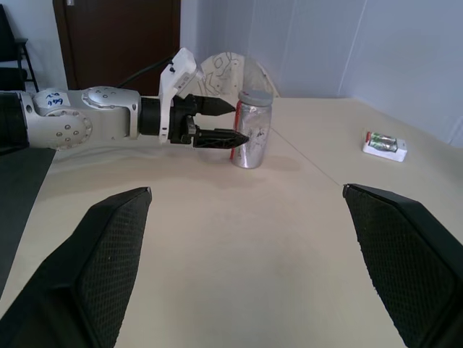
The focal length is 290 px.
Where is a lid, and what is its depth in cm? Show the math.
Pixel: (257, 98)
Edges: (239, 98), (273, 98)
Span in pixels = 273 − 239 = 34 px
True span ≈ 4.6 cm
Depth = focal length × true span / span in pixels = 290 × 4.6 / 34 = 39.2 cm
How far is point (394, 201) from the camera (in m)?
0.075
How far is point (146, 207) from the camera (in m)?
0.098
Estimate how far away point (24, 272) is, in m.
0.245
